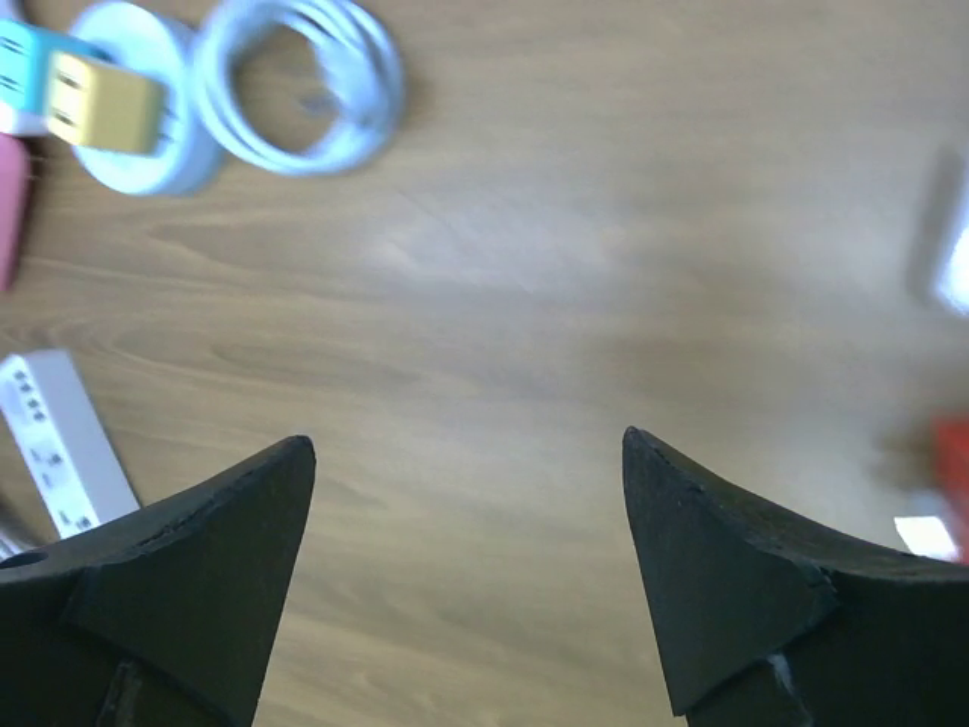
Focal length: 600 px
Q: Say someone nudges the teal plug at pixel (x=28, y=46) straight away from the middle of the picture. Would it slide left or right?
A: left
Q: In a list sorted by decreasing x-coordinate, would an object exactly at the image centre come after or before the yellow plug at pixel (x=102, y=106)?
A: before
